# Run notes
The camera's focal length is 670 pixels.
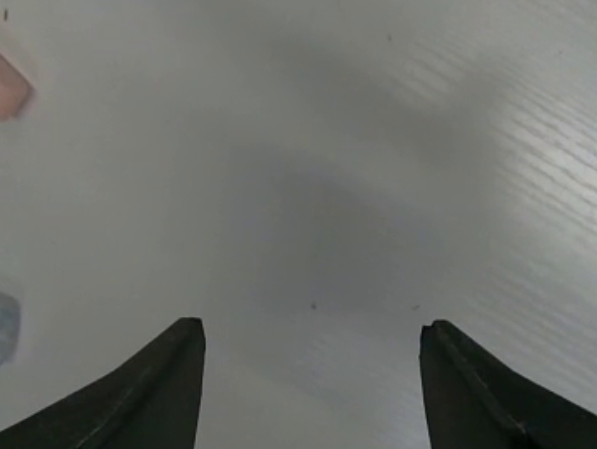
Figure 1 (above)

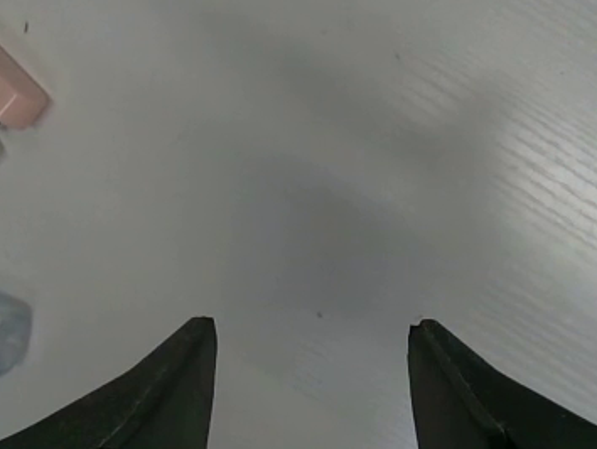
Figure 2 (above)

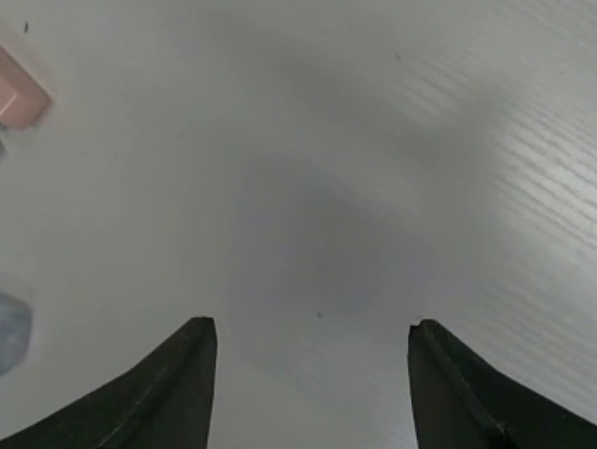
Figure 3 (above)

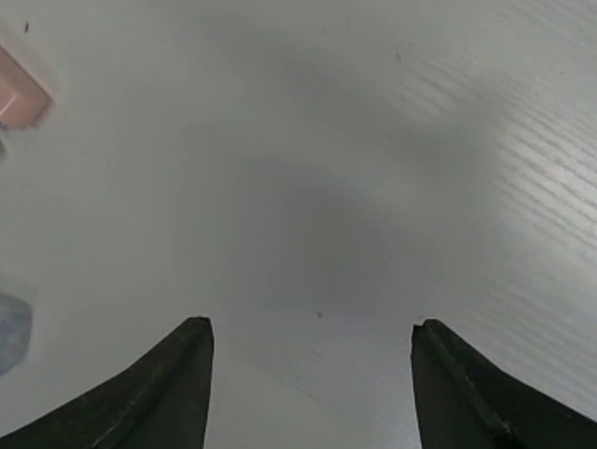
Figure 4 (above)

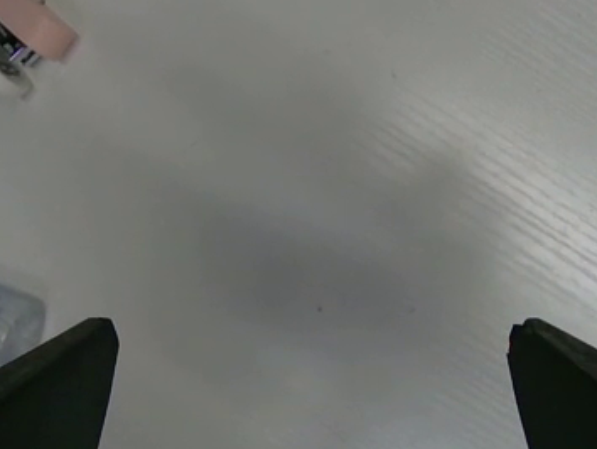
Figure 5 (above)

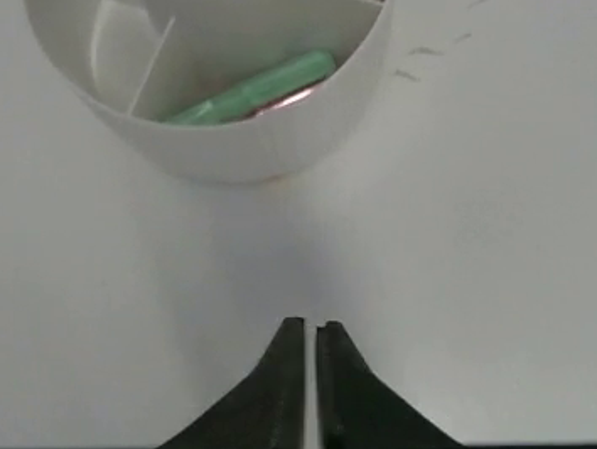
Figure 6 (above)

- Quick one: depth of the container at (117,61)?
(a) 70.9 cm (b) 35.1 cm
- (b)
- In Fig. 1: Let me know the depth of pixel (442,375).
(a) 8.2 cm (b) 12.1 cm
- (b)
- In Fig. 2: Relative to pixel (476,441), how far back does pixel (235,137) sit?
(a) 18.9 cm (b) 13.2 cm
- (a)
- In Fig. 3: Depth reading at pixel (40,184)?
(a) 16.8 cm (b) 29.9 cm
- (b)
